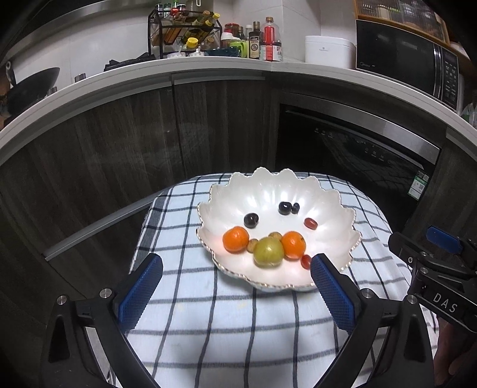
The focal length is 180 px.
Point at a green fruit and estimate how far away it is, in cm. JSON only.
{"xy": [269, 253], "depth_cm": 26.1}
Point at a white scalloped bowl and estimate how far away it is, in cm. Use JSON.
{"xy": [259, 193], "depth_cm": 40.6}
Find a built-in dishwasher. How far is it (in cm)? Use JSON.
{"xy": [388, 162], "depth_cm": 39.7}
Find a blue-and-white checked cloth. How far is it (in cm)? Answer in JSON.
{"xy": [207, 330], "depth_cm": 20.6}
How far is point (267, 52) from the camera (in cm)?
57.4
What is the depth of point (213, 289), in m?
0.260
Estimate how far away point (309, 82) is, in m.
0.487
